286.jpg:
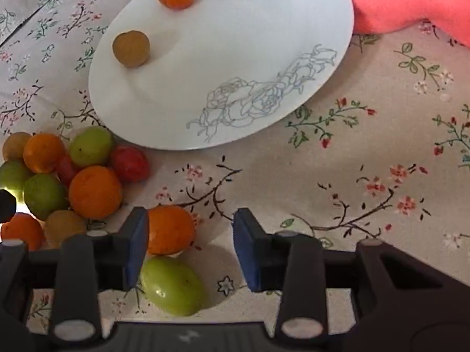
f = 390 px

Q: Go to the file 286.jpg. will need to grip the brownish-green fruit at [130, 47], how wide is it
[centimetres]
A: ~2.9 cm
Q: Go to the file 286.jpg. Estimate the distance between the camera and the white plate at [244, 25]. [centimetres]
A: ~28.2 cm
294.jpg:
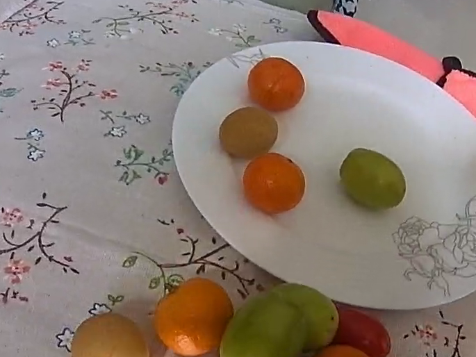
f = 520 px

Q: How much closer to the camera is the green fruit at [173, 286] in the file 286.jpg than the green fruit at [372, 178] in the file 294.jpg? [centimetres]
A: 8.1 cm
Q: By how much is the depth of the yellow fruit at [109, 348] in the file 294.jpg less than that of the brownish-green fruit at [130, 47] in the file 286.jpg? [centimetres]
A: 10.0 cm
